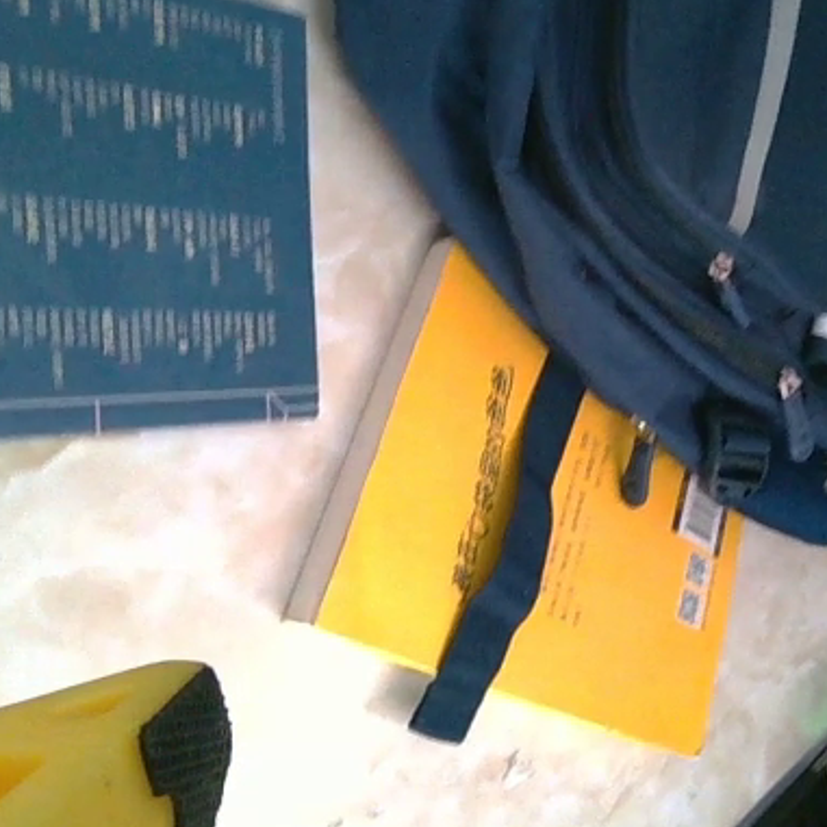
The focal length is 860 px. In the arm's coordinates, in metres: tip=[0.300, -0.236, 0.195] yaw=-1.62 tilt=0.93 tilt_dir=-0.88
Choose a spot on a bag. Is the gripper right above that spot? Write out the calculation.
Bag: pixel (706, 113)
Spot straight below the gripper: (43, 582)
Error right in the image ~ 0.163 m
Error up in the image ~ 0.148 m
Image right, in the arm's axes = (cos(yaw), sin(yaw)) = (cos(-1.62), sin(-1.62)) = (-0.049, -0.999)
Image up, in the arm's axes = (-sin(yaw), cos(yaw)) = (0.999, -0.049)
Move = error right * image right + error up * image up = 0.163 * (-0.049, -0.999) + 0.148 * (0.999, -0.049) = (0.140, -0.170) m
Target = tip + move = (0.300, -0.236) + (0.140, -0.170) = (0.440, -0.406) m
Length of the move = sqrt(0.140**2 + (-0.170)**2) = 0.220 m
Lined up (within 0.02 m)? 0.220 >= 0.02, so no
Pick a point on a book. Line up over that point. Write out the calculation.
Book: pixel (74, 179)
Spot straight below the gripper: (43, 582)
Error right in the image ~ -0.003 m
Error up in the image ~ 0.104 m
Image right, in the arm's axes = (cos(yaw), sin(yaw)) = (cos(-1.62), sin(-1.62)) = (-0.049, -0.999)
Image up, in the arm's axes = (-sin(yaw), cos(yaw)) = (0.999, -0.049)
Move = error right * image right + error up * image up = -0.003 * (-0.049, -0.999) + 0.104 * (0.999, -0.049) = (0.104, -0.002) m
Target = tip + move = (0.300, -0.236) + (0.104, -0.002) = (0.404, -0.238) m
Length of the move = sqrt(0.104**2 + (-0.002)**2) = 0.104 m
Lined up before the move (within 0.02 m)? 0.104 >= 0.02, so no
